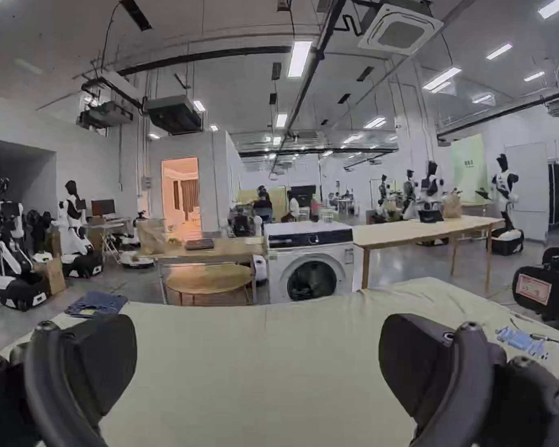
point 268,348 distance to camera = 28.5 in
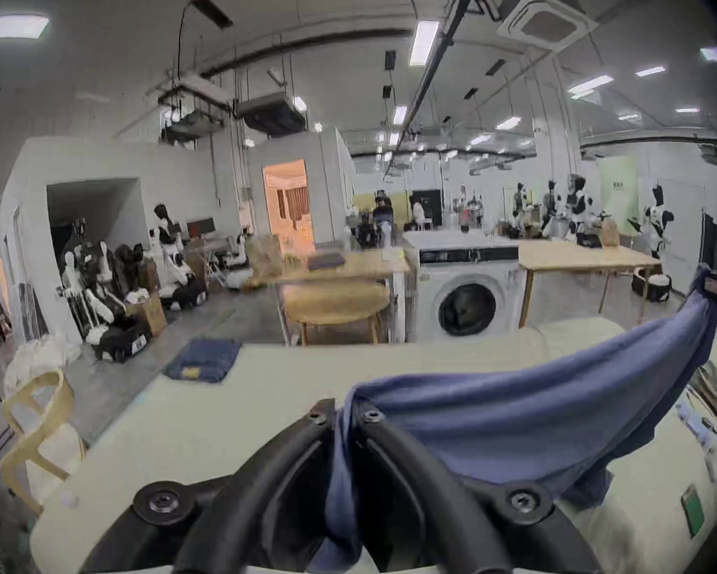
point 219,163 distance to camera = 186.4 in
